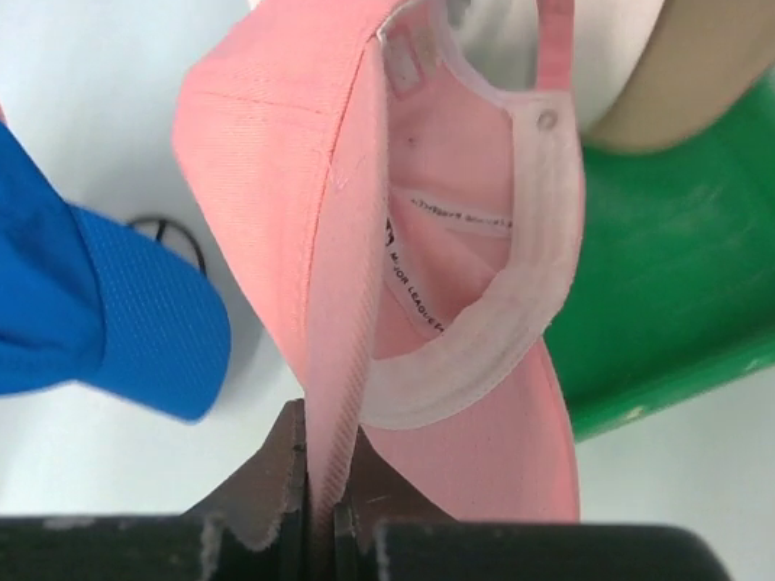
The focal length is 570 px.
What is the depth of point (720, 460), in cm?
32.1
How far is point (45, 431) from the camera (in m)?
0.53
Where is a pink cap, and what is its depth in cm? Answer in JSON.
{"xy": [291, 167], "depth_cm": 11.5}
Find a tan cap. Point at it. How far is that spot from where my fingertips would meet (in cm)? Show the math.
Where the fingertips would meet: pixel (322, 408), depth ≈ 14.9 cm
Tan cap: pixel (711, 65), depth ≈ 28.5 cm
Forward = object depth − fingertip depth = 28.5 − 14.9 = 13.6 cm
Right of the fingertips ≈ 19.8 cm
Down from the fingertips ≈ -15.9 cm
Straight-line distance = √(forward² + right² + down²) = √(13.6² + 19.8² + (-15.9)²) = 28.8 cm
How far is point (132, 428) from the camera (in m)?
0.49
